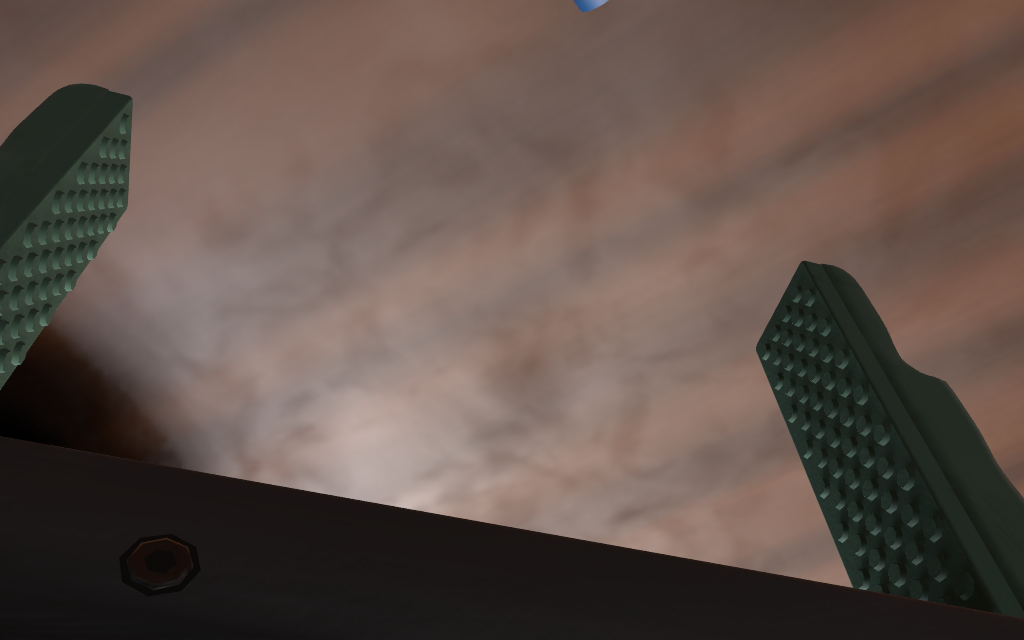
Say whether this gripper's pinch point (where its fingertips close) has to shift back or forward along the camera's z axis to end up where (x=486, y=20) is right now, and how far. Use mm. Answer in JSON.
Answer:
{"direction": "forward", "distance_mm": 70}

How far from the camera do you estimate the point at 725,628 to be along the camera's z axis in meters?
0.066

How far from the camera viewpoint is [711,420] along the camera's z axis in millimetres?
296

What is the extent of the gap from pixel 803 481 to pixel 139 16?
9.78 inches

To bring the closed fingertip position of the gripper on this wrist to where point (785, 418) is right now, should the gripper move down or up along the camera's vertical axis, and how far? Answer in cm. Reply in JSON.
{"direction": "down", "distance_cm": 3.0}

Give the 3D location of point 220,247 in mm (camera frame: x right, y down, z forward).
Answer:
(-81, -20, 254)

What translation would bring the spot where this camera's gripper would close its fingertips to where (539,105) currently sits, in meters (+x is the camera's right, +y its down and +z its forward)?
(0.013, -0.041, 0.083)

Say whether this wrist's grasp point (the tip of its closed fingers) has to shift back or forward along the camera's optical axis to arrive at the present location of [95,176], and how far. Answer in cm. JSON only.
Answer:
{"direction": "back", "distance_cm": 2.7}

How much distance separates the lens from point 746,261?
263mm

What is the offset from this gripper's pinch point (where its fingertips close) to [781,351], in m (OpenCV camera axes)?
(0.052, 0.020, 0.004)

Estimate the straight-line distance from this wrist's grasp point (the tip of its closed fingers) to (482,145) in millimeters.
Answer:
94

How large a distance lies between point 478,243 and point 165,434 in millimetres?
122

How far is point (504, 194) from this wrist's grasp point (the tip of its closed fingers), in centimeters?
9.8

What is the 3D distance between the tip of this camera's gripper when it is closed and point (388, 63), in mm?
93

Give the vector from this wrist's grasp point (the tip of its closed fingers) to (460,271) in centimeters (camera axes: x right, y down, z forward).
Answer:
(-0.9, 0.0, 10.9)

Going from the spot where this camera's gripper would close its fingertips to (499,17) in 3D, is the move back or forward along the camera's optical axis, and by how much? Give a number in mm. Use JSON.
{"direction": "forward", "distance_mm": 70}

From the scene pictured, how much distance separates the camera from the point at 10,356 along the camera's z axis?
4.24 inches

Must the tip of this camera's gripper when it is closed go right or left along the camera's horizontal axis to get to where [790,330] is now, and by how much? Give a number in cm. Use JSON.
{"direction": "right", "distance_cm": 5.3}

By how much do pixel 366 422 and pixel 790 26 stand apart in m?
0.170

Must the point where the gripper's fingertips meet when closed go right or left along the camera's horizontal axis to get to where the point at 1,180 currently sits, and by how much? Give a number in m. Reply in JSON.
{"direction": "left", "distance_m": 0.054}
